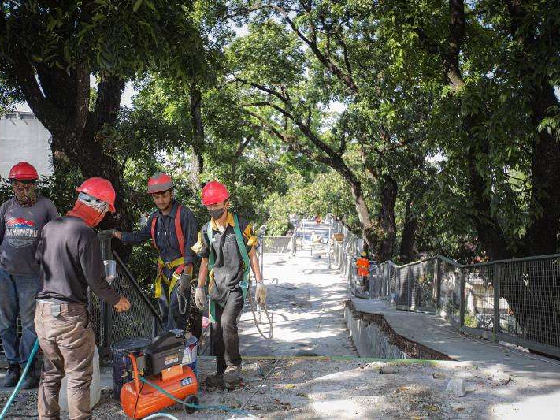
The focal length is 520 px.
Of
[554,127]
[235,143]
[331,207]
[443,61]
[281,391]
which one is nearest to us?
[281,391]

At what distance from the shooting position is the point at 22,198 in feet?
15.6

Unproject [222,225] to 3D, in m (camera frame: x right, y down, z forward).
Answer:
(-0.54, 0.15, 4.92)

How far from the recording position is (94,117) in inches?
322

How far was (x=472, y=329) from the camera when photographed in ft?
27.9

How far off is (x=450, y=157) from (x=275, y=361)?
19.9 feet

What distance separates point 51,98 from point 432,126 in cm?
685

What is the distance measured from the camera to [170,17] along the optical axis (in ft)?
21.1

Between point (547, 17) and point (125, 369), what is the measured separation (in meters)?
7.52

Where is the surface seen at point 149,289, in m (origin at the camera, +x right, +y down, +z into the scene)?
(-2.44, 1.48, 9.71)

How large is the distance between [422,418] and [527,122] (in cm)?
606

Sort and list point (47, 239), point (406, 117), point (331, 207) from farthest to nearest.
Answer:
point (331, 207), point (406, 117), point (47, 239)

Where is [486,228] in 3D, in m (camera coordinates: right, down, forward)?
(3.84, 0.35, 9.80)

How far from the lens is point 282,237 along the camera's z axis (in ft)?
128

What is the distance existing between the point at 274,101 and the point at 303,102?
2794 mm

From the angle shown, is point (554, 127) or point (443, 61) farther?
point (443, 61)

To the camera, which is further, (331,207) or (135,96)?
(331,207)

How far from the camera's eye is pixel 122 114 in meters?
8.79

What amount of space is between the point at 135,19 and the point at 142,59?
42cm

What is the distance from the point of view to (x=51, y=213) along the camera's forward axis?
190 inches

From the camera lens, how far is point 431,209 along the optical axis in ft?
31.6

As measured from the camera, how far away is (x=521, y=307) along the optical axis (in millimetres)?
7274
